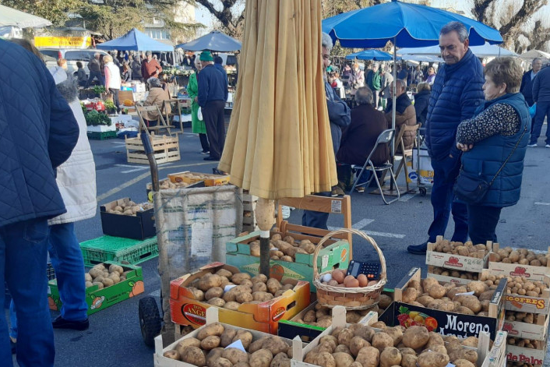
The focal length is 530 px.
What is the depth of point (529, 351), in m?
3.328
